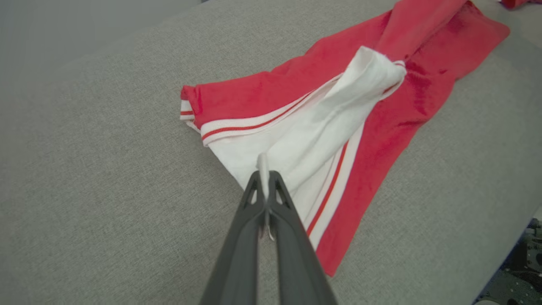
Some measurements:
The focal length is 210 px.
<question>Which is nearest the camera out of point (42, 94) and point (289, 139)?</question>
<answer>Point (289, 139).</answer>
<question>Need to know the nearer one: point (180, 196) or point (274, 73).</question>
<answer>Point (180, 196).</answer>
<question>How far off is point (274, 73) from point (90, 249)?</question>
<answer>229 mm.</answer>
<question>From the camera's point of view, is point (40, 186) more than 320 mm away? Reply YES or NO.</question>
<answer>NO.</answer>
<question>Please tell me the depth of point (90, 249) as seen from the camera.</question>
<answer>162 mm.</answer>
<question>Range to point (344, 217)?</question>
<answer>172 mm.</answer>
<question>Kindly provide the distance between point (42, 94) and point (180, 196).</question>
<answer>225 mm.</answer>
